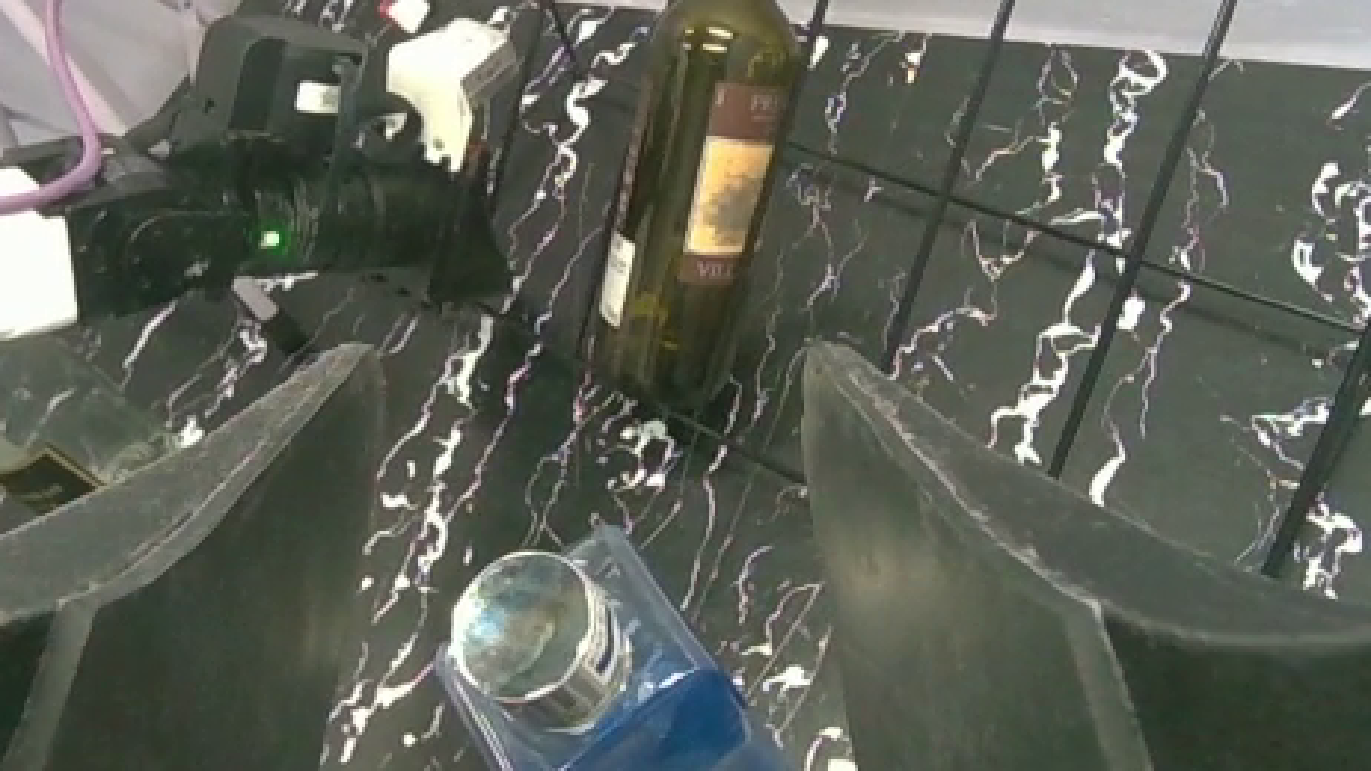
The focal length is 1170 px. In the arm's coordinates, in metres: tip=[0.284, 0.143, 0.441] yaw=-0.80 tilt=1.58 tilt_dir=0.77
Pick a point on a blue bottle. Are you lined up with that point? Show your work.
Blue bottle: at (630, 757)
Going straight down, the gripper lands: below the picture
Gap right in the picture ≈ -0.042 m
Gap up in the picture ≈ 0.000 m
Picture right, in the arm's axes = (cos(yaw), sin(yaw)) = (cos(-0.80), sin(-0.80)) = (0.697, -0.717)
Picture up, in the arm's axes = (-sin(yaw), cos(yaw)) = (0.717, 0.697)
Move = gap right * picture right + gap up * picture up = -0.042 * (0.697, -0.717) + 0.000 * (0.717, 0.697) = (-0.029, 0.030) m
Goal = tip + move = (0.284, 0.143) + (-0.029, 0.030) = (0.255, 0.173) m
Length of the move = sqrt((-0.029)^2 + 0.030^2) = 0.042 m
Lined up (within 0.02 m)? 0.042 >= 0.02, so no
